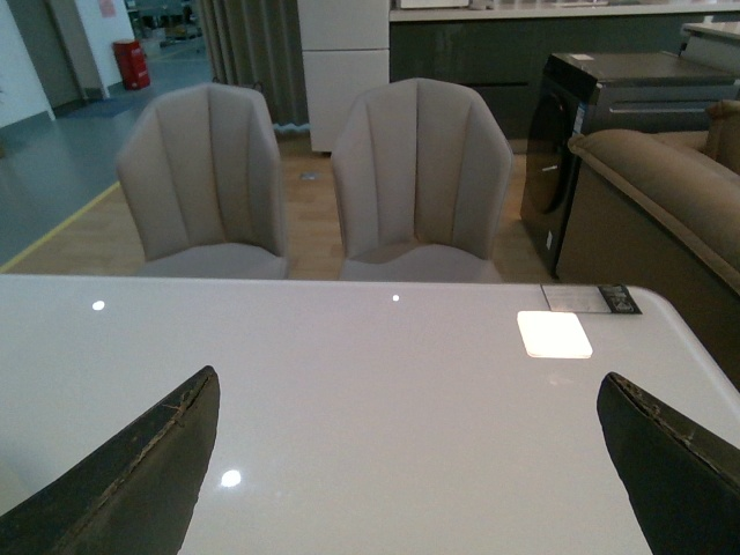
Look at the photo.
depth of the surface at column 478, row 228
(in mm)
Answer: approximately 1326 mm
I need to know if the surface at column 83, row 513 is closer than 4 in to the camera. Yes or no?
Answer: yes
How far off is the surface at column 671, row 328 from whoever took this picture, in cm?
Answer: approximately 66.7 cm
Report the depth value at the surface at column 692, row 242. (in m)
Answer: approximately 1.079 m
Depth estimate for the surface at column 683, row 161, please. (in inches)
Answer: approximately 48.7 in
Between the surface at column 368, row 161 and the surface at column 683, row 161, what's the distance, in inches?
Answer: approximately 33.7 in
